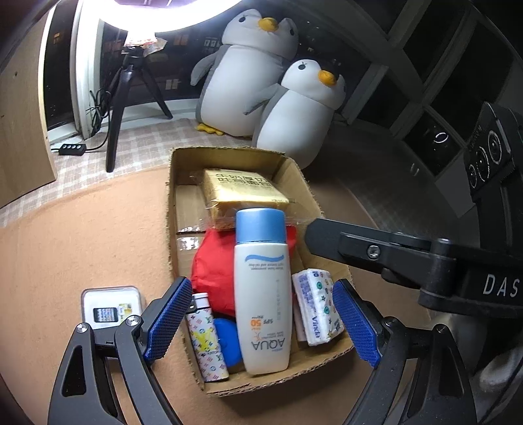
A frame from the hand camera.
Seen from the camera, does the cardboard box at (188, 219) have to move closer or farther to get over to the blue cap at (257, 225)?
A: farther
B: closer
B
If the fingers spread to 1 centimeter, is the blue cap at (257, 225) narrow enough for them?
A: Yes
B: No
B
